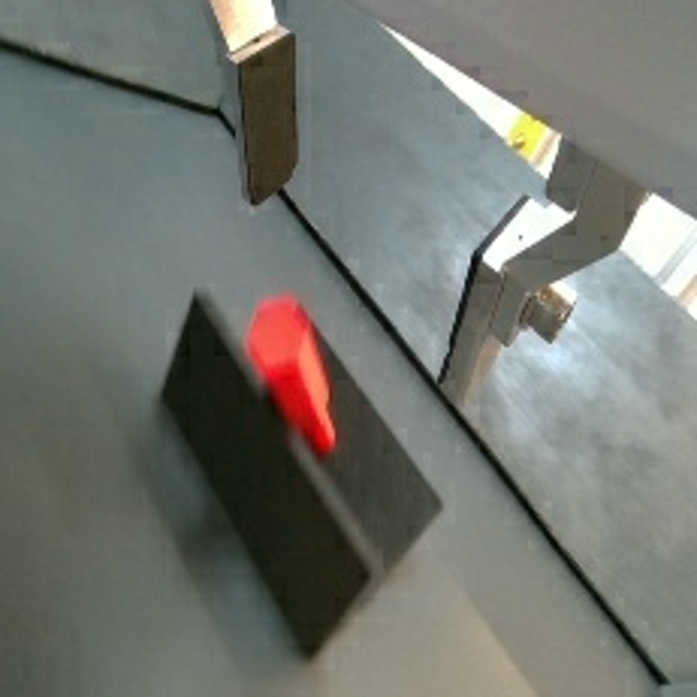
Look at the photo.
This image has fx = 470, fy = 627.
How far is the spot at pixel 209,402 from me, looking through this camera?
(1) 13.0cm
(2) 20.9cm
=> 2
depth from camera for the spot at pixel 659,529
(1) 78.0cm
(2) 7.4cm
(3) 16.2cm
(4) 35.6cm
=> 4
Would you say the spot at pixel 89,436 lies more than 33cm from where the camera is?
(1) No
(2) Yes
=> 1
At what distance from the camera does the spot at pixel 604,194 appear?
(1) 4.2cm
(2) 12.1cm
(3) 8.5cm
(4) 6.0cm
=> 3
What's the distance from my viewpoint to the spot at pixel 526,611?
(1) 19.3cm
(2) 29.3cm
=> 2
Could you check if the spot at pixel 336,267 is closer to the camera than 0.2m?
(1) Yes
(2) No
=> 2
